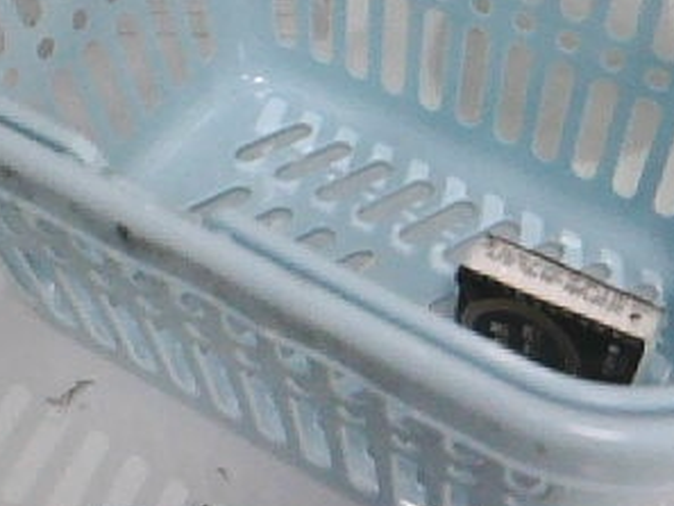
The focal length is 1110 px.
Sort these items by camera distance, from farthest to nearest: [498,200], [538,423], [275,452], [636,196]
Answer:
1. [498,200]
2. [636,196]
3. [275,452]
4. [538,423]

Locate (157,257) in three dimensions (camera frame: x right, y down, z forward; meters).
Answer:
(-0.042, 0.001, 0.267)

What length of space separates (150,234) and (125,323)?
0.150m

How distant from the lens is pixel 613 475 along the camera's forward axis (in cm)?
22.9

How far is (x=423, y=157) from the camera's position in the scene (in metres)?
0.506

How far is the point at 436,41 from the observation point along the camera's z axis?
482 mm

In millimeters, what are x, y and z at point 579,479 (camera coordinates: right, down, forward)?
(52, 48, 233)

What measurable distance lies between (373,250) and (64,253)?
0.143 meters

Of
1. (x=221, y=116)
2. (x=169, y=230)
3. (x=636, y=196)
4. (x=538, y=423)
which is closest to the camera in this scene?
(x=538, y=423)

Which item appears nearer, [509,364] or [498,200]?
[509,364]

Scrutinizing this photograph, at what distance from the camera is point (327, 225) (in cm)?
48.4

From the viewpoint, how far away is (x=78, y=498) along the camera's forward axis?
1.386 ft

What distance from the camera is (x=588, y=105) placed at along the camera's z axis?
440mm

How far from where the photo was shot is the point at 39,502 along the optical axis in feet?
1.384

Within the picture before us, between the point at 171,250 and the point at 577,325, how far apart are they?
7.04 inches

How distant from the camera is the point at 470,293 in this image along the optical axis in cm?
40.8

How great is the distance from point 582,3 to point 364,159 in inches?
5.12

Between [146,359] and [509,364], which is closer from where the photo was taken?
[509,364]

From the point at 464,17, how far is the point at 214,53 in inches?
4.98

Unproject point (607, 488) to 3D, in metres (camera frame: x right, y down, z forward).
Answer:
(0.058, 0.050, 0.234)

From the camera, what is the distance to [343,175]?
0.504 metres

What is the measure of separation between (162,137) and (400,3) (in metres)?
0.121
